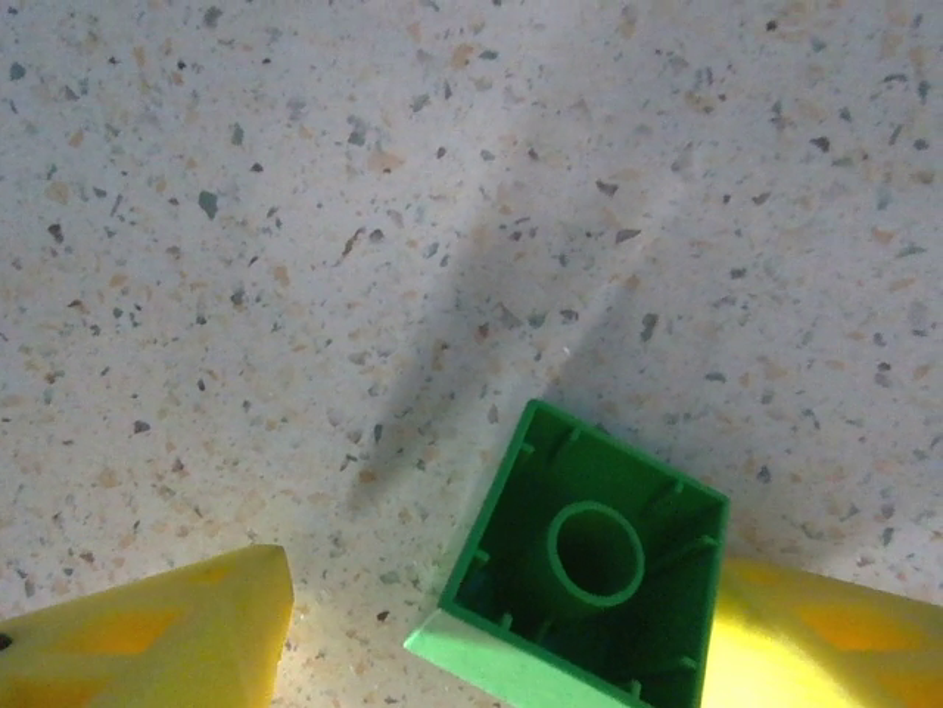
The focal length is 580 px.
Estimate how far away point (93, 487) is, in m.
0.101
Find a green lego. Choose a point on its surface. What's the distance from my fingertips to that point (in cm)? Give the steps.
Where the fingertips would meet: pixel (482, 574), depth ≈ 9.3 cm
Green lego: pixel (578, 598), depth ≈ 7.3 cm
Forward = object depth - fingertip depth = 7.3 - 9.3 = -2.0 cm
Right of the fingertips ≈ 1.2 cm
Down from the fingertips ≈ -0.4 cm
Straight-line distance = √(forward² + right² + down²) = √((-2.0)² + 1.2² + (-0.4)²) = 2.4 cm
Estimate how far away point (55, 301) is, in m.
0.098
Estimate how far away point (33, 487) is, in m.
0.102
